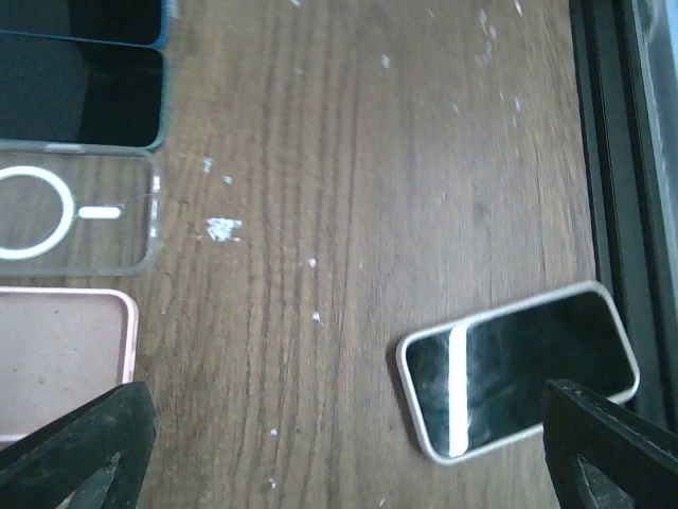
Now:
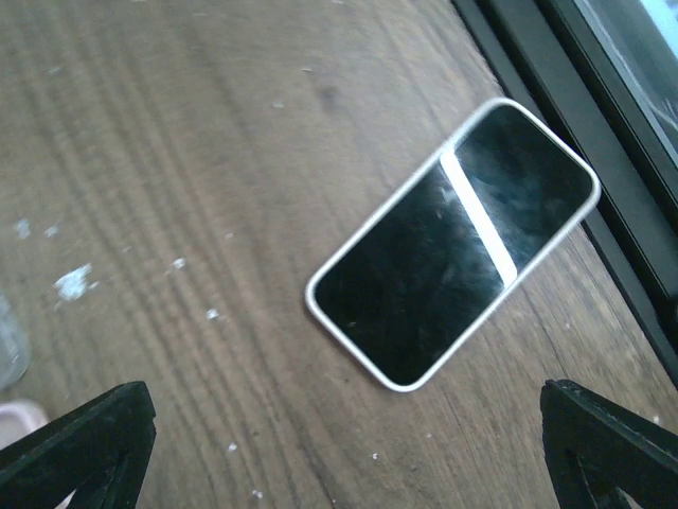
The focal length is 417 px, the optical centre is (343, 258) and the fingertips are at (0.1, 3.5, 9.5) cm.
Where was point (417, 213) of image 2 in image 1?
[509, 332]
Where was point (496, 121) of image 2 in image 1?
[588, 299]
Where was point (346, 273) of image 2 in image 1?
[436, 345]
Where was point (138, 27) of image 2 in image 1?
[374, 81]
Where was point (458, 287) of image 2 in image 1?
[511, 403]
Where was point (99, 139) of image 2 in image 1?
[302, 137]
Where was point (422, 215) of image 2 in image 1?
[512, 335]
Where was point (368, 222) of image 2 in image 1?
[471, 317]
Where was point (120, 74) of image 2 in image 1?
[342, 103]
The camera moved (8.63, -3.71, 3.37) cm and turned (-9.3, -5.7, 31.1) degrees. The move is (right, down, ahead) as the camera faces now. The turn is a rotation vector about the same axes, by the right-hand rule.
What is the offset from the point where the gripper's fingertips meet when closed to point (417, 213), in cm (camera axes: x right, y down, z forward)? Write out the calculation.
Same point in image 1: (509, 332)
Lens distortion: small
Corrected for the turn = (509, 332) rotated by (9.3, 5.7, -31.1) degrees = (555, 157)
Disparity in x = 555 - 417 = 138 px
Pixels from centre = 555 - 343 = 212 px
Depth = (focal length · move right - pixels from centre · move ahead) / disparity = (417 · 8.63 - 212 · 3.37) / 138 = (3598.71 - 714.44) / 138 = 2884.27 / 138 = 20.9 cm
Right of the camera = (x - centre x) · depth / focal length = (417 - 343) · 20.9 / 417 = 3.7 cm
Down from the camera = (y - centre y) · depth / focal length = (213 - 258) · 20.9 / 417 = -2.3 cm
Offset = (right, down, depth) - fingertips = (3.7, -2.3, 20.9) - (0.1, 3.5, 9.5) = (3.6, -5.8, 11.4) cm
Between the fingers? no
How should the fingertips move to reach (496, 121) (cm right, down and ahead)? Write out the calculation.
Same point in image 1: (588, 299)
Lens distortion: small
Corrected for the turn = (588, 299) rotated by (9.3, 5.7, -31.1) degrees = (618, 78)
Disparity in x = 618 - 496 = 122 px
Pixels from centre = 618 - 343 = 275 px
Depth = (focal length · move right - pixels from centre · move ahead) / disparity = (417 · 8.63 - 275 · 3.37) / 122 = (3598.71 - 926.75) / 122 = 2671.96 / 122 = 21.9 cm
Right of the camera = (x - centre x) · depth / focal length = (496 - 343) · 21.9 / 417 = 8.0 cm
Down from the camera = (y - centre y) · depth / focal length = (121 - 258) · 21.9 / 417 = -7.2 cm
Offset = (right, down, depth) - fingertips = (8.0, -7.2, 21.9) - (0.1, 3.5, 9.5) = (7.9, -10.7, 12.4) cm
Between the fingers? no
